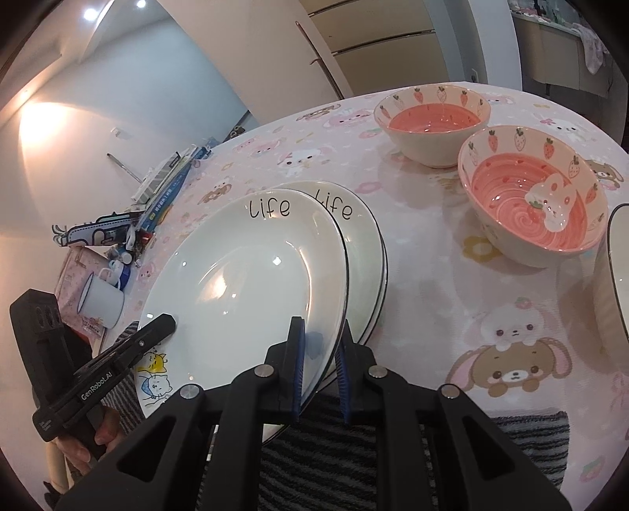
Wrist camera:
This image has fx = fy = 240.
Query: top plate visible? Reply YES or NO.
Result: YES
